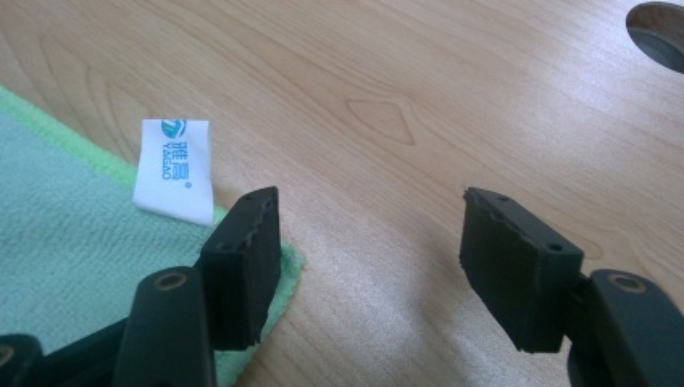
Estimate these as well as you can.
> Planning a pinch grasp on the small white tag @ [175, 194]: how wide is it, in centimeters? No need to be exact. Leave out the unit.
2
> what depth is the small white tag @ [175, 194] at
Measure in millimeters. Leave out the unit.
109
